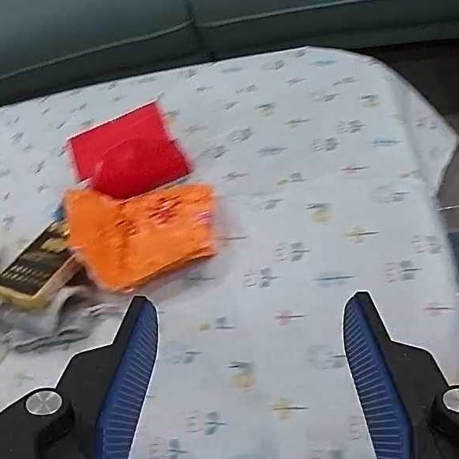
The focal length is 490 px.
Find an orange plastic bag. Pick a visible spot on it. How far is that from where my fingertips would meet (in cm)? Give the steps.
Where the fingertips would meet: at (254, 323), depth ≈ 12.9 cm
Orange plastic bag: at (144, 236), depth ≈ 34.5 cm
Forward = object depth − fingertip depth = 34.5 − 12.9 = 21.6 cm
Right of the fingertips ≈ -7.7 cm
Down from the fingertips ≈ -0.2 cm
Distance = √(forward² + right² + down²) = √(21.6² + (-7.7)² + (-0.2)²) = 22.9 cm
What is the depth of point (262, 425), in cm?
26.5
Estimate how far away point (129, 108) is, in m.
0.503
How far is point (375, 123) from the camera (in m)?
0.412
